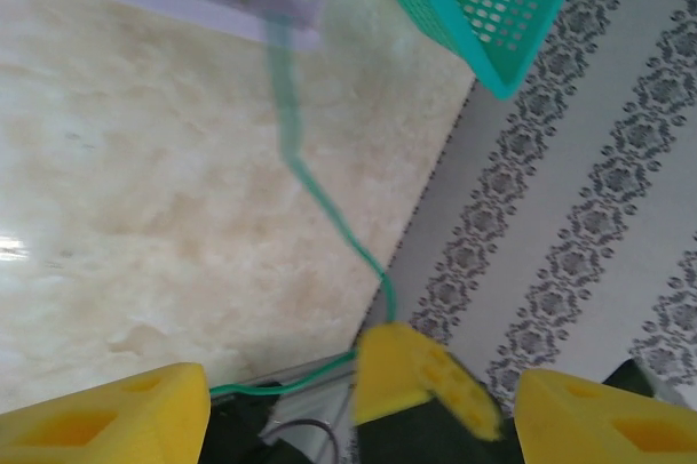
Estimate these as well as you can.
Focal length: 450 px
Gripper needs to face the teal basket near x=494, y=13. What's the shift across and up/down? Adjust 5.0 in to the right and 2.6 in up.
In the direction the fingers point, how far is the teal basket ahead of the jaws? 16.0 in ahead.
